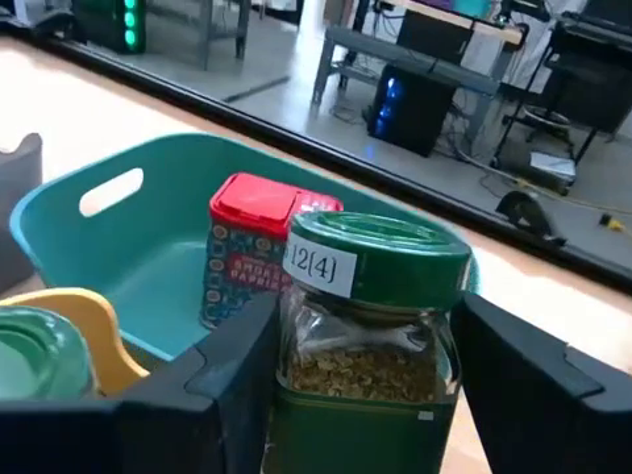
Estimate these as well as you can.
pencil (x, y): not found
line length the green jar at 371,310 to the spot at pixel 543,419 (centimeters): 3.5
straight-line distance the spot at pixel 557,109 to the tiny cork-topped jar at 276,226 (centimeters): not in this picture
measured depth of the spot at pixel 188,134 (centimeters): 28.1
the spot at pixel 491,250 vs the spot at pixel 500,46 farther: spot at pixel 500,46
